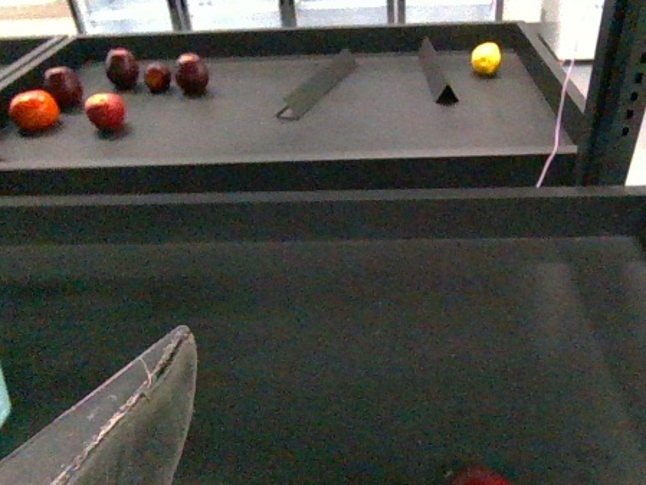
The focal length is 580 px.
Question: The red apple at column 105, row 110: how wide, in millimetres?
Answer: 76

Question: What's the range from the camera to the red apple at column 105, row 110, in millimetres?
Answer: 1139

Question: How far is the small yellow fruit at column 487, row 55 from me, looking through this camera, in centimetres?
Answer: 132.1

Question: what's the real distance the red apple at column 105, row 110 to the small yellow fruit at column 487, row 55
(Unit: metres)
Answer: 0.831

